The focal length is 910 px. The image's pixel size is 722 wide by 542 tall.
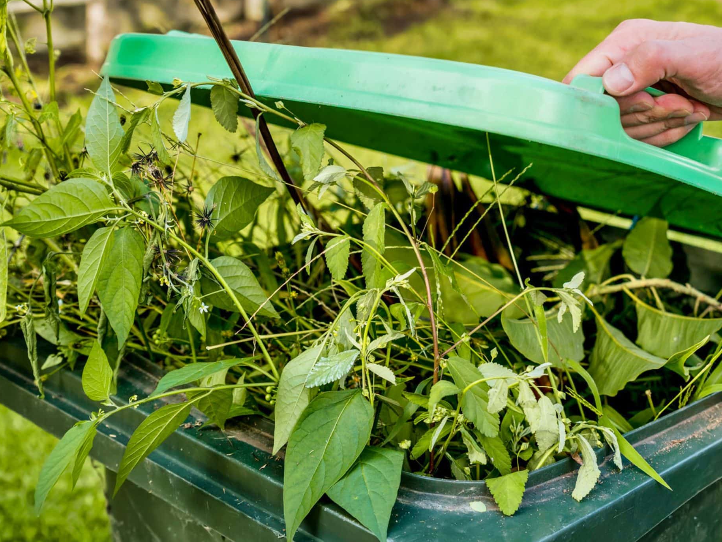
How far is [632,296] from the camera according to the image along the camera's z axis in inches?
51.3

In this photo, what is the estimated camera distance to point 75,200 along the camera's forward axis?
0.97 meters

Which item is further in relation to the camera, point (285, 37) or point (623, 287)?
point (285, 37)

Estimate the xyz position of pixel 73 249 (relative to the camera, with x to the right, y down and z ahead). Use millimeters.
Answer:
(-429, -32, 1378)

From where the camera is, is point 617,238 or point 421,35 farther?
point 421,35

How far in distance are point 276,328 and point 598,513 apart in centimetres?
53

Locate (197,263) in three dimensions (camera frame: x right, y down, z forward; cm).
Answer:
(-18, -1, 103)

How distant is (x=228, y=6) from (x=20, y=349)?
7340 millimetres

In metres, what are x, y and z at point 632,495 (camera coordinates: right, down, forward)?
(0.30, 0.25, 0.99)

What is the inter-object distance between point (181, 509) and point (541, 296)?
52cm

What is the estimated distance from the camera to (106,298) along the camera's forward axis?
996 mm

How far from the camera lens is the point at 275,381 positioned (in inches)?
42.8

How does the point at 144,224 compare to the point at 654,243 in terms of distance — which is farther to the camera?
the point at 654,243

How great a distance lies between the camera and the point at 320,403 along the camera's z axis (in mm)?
963

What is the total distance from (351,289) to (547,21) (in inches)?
316

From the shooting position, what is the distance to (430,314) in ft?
3.36

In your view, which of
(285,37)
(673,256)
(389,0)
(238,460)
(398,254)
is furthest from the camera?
(389,0)

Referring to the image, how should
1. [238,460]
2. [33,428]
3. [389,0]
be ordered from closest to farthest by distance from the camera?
[238,460], [33,428], [389,0]

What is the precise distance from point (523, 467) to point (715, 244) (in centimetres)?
303

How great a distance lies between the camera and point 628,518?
0.99 m

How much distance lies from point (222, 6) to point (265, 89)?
7.47 meters

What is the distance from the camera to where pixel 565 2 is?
9.34m

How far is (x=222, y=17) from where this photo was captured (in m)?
8.13
